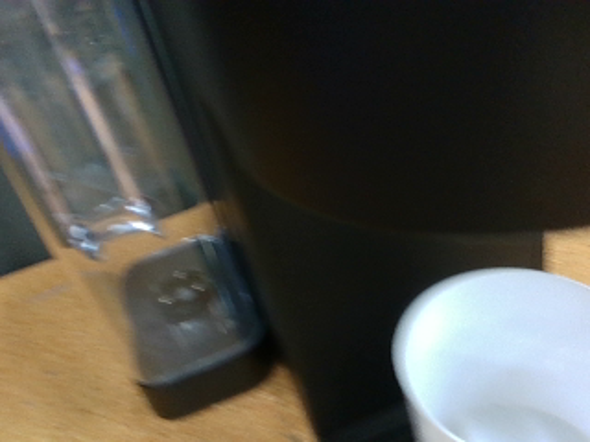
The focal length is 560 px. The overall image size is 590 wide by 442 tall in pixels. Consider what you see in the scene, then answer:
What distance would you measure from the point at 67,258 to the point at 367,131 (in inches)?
7.94

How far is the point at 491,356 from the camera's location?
0.699ft

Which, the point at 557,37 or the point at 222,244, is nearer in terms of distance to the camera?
the point at 557,37

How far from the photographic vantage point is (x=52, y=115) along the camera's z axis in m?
0.182

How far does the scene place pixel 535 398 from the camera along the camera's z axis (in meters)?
0.224

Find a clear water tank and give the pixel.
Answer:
(83, 129)

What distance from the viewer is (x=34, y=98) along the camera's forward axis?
177 mm

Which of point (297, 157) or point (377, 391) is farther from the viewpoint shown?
point (377, 391)

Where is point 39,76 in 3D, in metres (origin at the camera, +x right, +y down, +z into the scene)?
(-0.081, -0.044, 0.173)

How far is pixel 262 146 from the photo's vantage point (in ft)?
0.323

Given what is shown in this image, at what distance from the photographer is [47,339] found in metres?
0.390

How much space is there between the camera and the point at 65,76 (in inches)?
6.92

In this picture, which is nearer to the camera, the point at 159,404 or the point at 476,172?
the point at 476,172

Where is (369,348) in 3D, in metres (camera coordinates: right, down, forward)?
(0.027, 0.053, 0.232)

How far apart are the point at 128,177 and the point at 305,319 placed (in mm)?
85

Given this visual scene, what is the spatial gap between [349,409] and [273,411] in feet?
0.231

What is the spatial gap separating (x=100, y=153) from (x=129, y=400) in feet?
0.620

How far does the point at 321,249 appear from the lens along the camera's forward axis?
199mm
